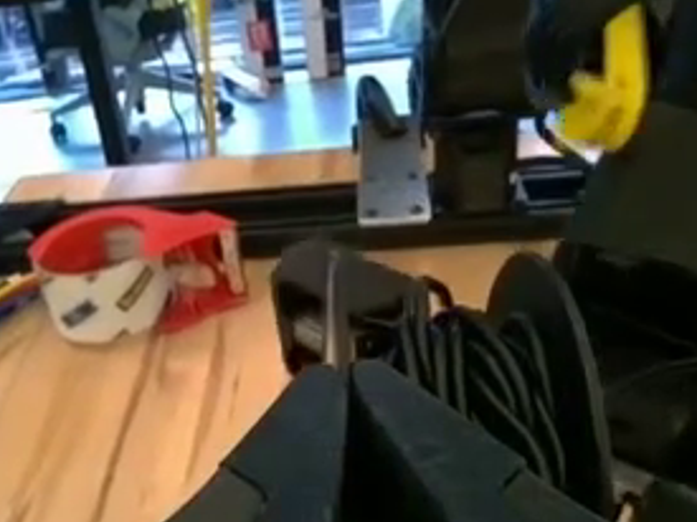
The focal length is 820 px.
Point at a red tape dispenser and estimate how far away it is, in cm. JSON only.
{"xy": [135, 264], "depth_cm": 50.8}
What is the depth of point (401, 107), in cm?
73.3
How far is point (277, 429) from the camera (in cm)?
7.9
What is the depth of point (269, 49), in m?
3.258
